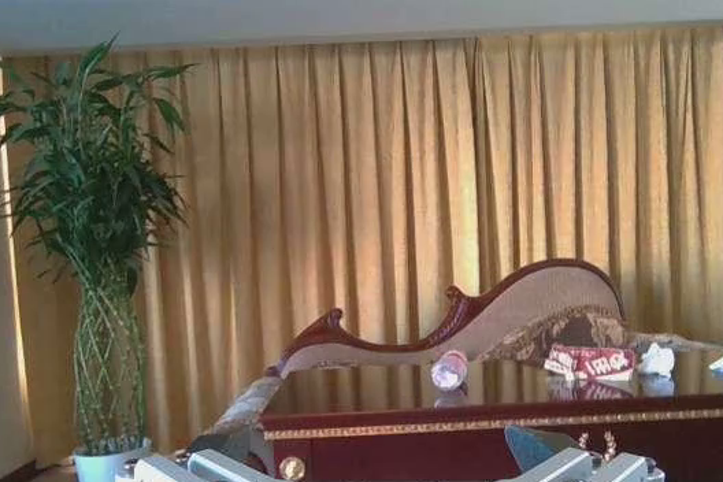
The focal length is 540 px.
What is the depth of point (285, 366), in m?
2.487
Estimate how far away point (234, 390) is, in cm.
312.2
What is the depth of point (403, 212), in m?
3.056
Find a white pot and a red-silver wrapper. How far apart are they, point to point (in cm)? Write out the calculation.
White pot: at (96, 471), depth ≈ 230.0 cm
Red-silver wrapper: at (571, 362), depth ≈ 110.5 cm
Difference across the image ≈ 165.8 cm
Depth difference = 230.0 - 110.5 = 119.5 cm
Distance = √(difference across the image² + depth difference²) = √(165.8² + 119.5²) = 204.4 cm
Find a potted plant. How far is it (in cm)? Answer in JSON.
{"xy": [93, 195], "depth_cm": 223.7}
